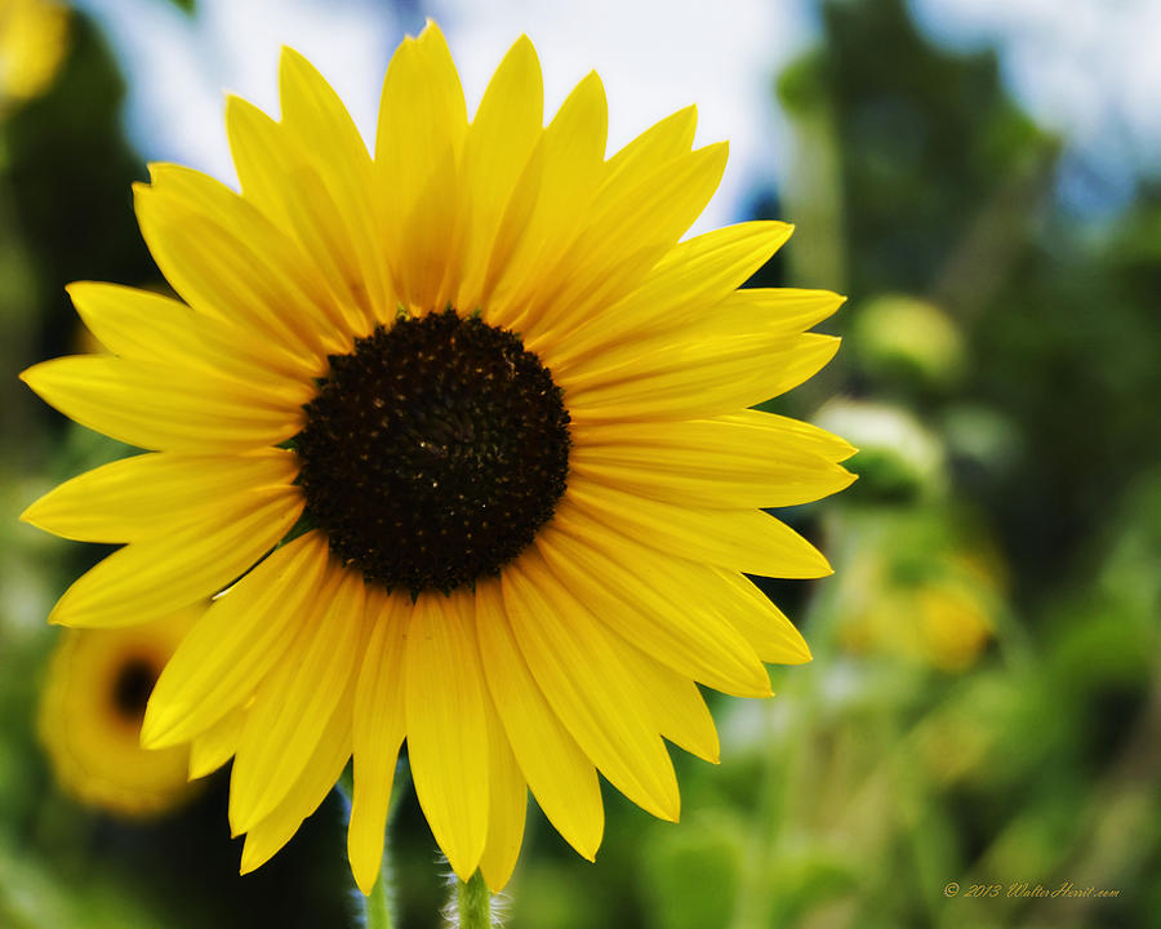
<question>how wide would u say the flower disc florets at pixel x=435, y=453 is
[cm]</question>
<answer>3.3</answer>
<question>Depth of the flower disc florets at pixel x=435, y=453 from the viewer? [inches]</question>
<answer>8.3</answer>
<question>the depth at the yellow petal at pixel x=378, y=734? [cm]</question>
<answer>19.3</answer>
